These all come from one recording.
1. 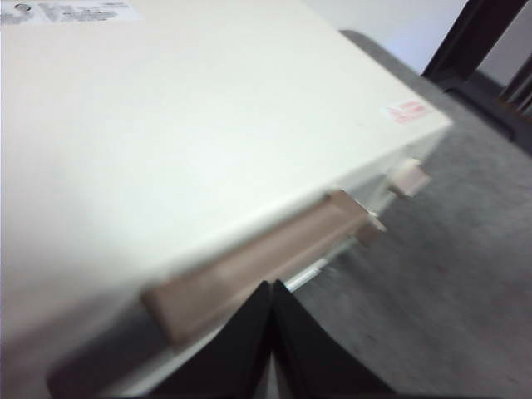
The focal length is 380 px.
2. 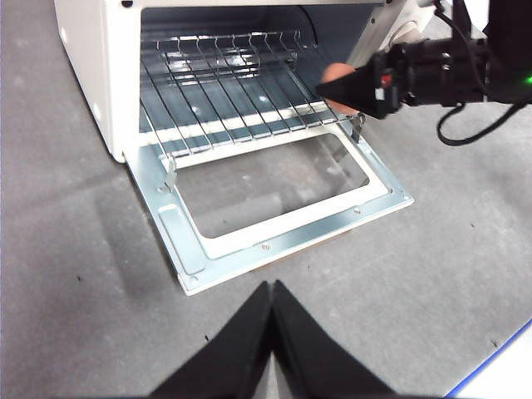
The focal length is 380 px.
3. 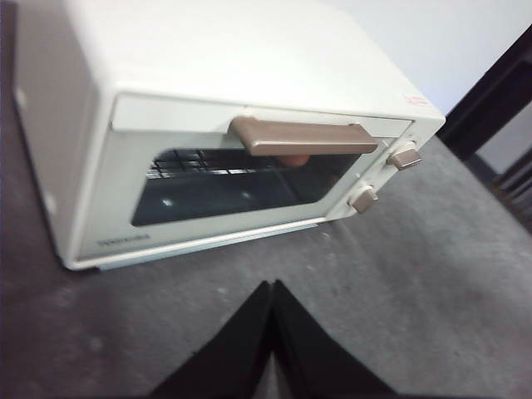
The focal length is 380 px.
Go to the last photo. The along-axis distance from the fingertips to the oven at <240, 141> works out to 137 millimeters.
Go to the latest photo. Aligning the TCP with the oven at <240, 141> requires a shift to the left.
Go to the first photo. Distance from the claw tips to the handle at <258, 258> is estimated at 60 millimeters.
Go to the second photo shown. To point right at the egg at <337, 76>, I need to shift 68 millimeters to the right and 53 millimeters up.
